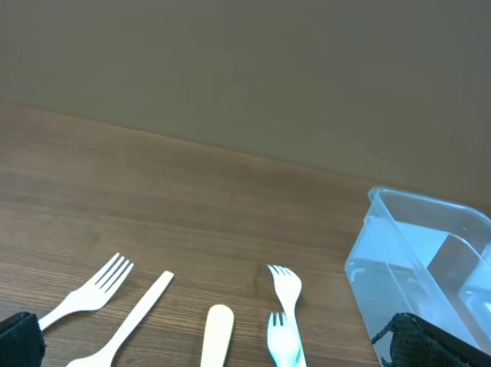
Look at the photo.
gripper to the container at pixel (440, 267): go left or go right?
Right, that's it.
I want to know the distance between the gripper fingertips and the long white handle at pixel (147, 300).
Something like 23.1 cm.
Estimate how much forward motion is left before the fingertips come level with the container at pixel (440, 267).
Approx. 26.9 cm.
